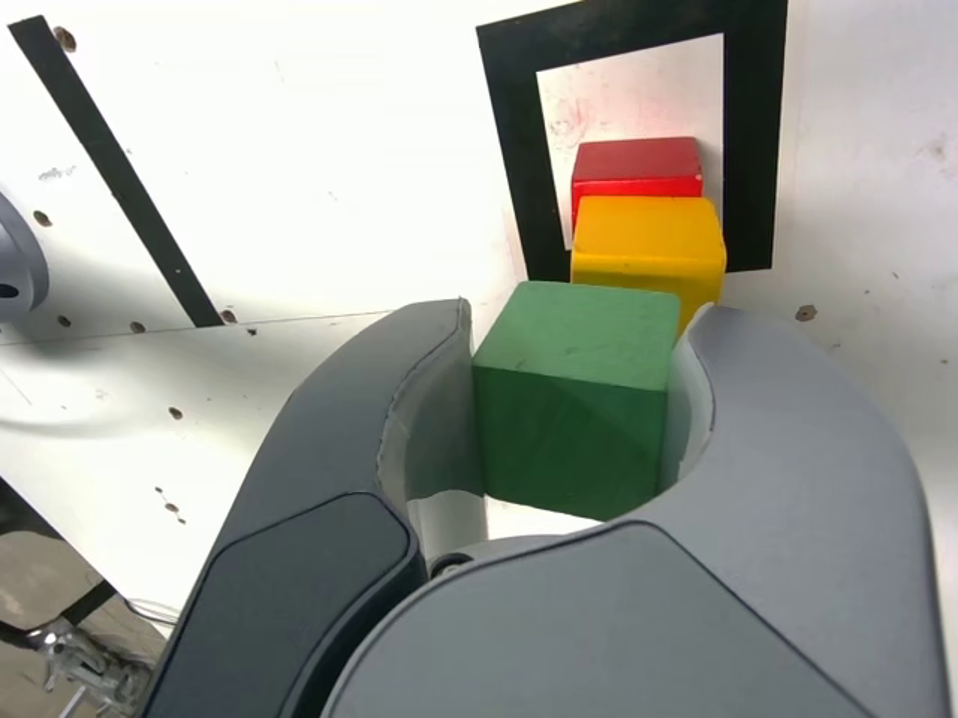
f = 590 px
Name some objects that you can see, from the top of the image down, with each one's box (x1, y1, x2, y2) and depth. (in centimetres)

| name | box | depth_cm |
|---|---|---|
| red cube | [572, 138, 704, 227] | 18.6 |
| yellow cube | [572, 196, 726, 334] | 15.5 |

